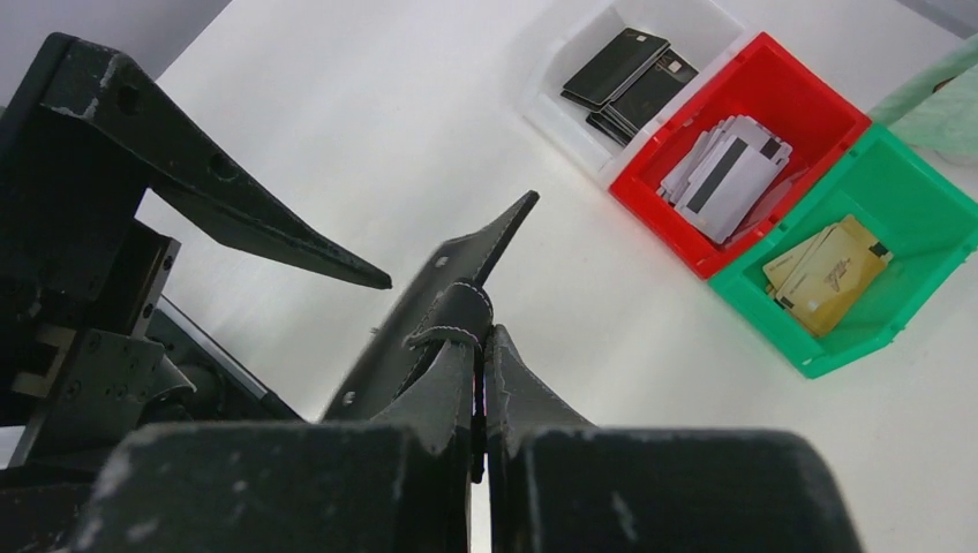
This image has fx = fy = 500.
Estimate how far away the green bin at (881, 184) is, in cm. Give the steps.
Physical size ≈ 18.5 cm
Opposite edges: (771, 341), (934, 169)
Size in the image = √((934 − 771)² + (341 − 169)²) = 237 px
Depth = focal length × physical size / size in the image = 500 × 18.5 / 237 = 39.0 cm
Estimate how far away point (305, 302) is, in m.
0.48
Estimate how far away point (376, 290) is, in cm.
47.9
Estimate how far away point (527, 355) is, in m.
0.46
